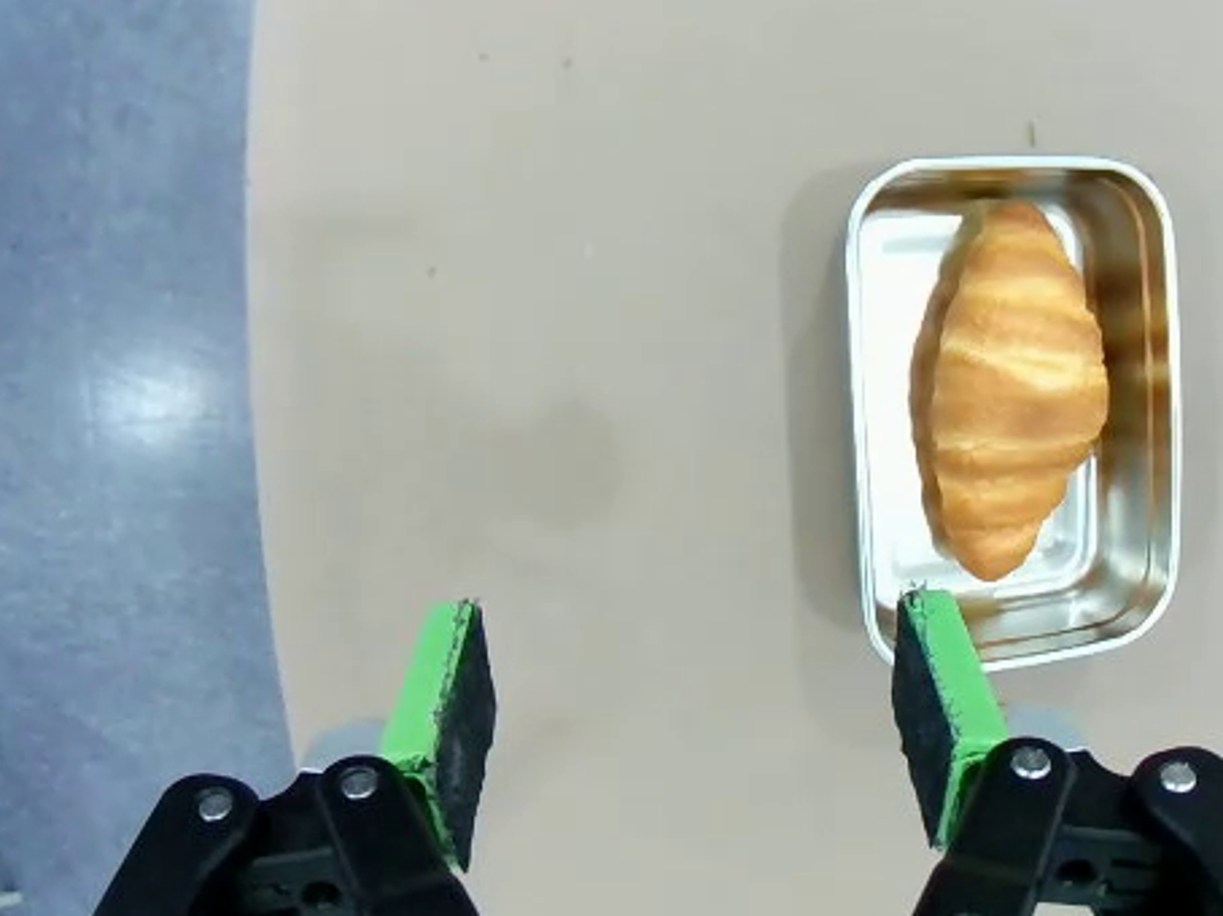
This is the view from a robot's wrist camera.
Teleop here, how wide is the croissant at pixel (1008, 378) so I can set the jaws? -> 0.076 m.
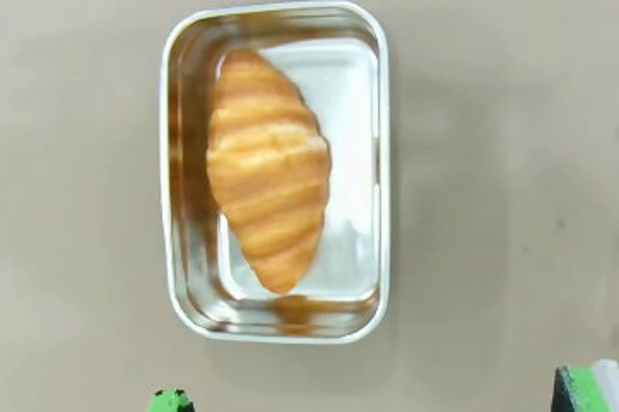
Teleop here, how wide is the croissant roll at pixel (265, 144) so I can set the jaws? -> 0.070 m.
